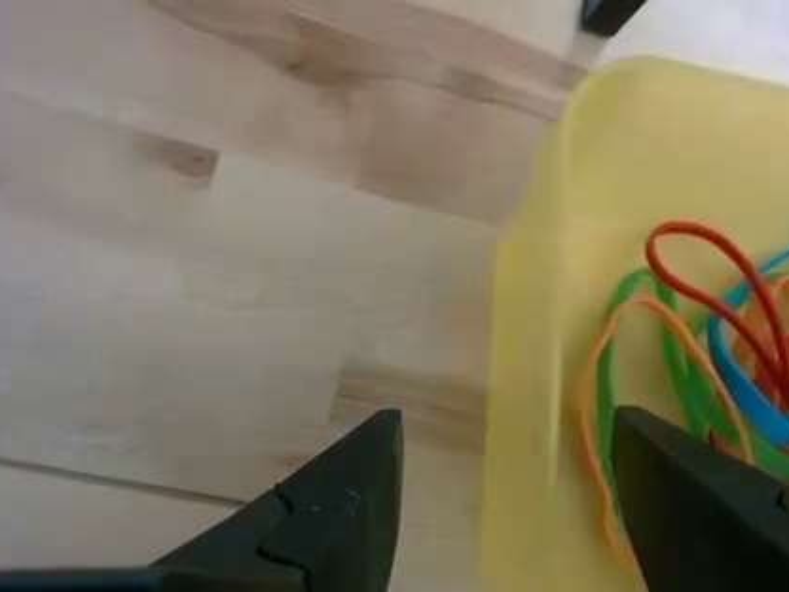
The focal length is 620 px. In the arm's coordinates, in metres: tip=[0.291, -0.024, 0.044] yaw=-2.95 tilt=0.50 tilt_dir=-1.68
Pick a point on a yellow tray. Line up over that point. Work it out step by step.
Yellow tray: at (770, 228)
Spot straight below the gripper: (467, 436)
Gap right in the picture ≈ 0.096 m
Gap up in the picture ≈ 0.063 m
Picture right, in the arm's axes = (cos(yaw), sin(yaw)) = (cos(-2.95), sin(-2.95)) = (-0.982, -0.190)
Picture up, in the arm's axes = (-sin(yaw), cos(yaw)) = (0.190, -0.982)
Move = gap right * picture right + gap up * picture up = 0.096 * (-0.982, -0.190) + 0.063 * (0.190, -0.982) = (-0.082, -0.080) m
New position = tip + move = (0.291, -0.024) + (-0.082, -0.080) = (0.209, -0.104) m
Distance to move = sqrt((-0.082)^2 + (-0.080)^2) = 0.115 m
Already lined up (within 0.02 m)? 0.115 >= 0.02, so no
